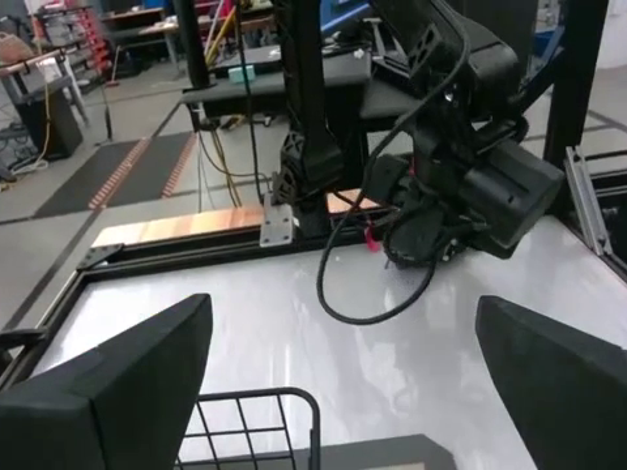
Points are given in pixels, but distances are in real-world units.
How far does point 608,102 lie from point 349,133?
9.478 ft

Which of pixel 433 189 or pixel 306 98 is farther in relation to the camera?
pixel 306 98

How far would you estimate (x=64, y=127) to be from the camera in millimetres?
3708

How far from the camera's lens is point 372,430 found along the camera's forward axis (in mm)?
382

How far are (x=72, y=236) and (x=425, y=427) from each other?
2.607 m

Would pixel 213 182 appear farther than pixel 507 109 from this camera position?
Yes

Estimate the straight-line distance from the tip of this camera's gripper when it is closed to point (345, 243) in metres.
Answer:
0.531

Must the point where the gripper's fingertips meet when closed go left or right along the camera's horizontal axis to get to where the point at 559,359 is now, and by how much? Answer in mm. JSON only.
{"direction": "right", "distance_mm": 36}

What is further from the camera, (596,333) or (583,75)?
(583,75)

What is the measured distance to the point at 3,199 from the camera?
123.07 inches

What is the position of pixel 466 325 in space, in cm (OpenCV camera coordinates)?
(17.0, 10.1, 47.1)

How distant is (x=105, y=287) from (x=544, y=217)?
665 millimetres

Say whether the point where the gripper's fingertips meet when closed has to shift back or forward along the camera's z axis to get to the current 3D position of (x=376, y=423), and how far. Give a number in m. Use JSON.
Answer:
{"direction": "forward", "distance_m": 0.277}

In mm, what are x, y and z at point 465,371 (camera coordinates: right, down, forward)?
(151, 136, 421)

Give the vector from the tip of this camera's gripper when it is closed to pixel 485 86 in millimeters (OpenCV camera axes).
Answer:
(125, -135, 221)

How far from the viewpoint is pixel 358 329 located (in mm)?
491

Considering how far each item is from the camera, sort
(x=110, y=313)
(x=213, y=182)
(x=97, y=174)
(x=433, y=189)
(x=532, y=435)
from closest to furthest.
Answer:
1. (x=532, y=435)
2. (x=433, y=189)
3. (x=110, y=313)
4. (x=213, y=182)
5. (x=97, y=174)

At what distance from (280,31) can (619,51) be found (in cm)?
404.7

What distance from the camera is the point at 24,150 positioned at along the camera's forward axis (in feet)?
12.125

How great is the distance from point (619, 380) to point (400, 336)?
42.1cm

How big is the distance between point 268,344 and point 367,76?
68.4cm

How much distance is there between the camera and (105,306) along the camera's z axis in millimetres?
597

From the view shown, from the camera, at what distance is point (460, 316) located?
0.484m

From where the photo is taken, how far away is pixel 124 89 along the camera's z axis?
516.0 centimetres

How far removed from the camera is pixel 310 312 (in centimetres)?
52.6

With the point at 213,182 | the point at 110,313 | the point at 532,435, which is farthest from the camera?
the point at 213,182

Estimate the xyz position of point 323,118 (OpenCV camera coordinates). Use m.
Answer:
(0.012, -0.149, 0.543)
